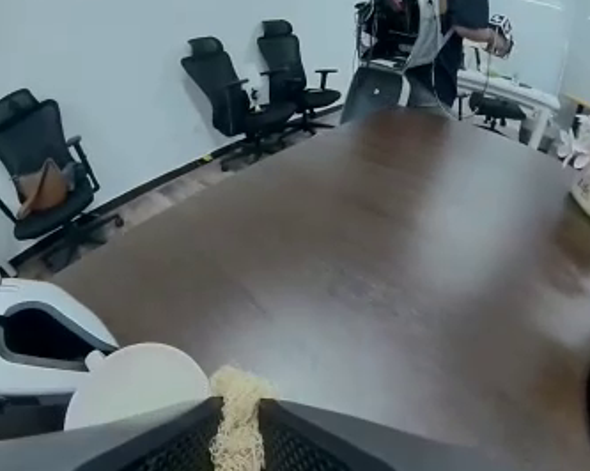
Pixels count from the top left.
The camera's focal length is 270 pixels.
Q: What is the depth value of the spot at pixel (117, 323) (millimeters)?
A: around 235 millimeters
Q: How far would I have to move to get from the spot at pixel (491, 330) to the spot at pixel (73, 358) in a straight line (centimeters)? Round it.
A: around 37 centimeters
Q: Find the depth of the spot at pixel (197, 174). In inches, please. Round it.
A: around 88 inches
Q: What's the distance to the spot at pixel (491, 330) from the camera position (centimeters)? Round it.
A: around 23 centimeters
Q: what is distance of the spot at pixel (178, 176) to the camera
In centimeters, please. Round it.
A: around 223 centimeters
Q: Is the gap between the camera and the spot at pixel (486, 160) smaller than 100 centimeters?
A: yes
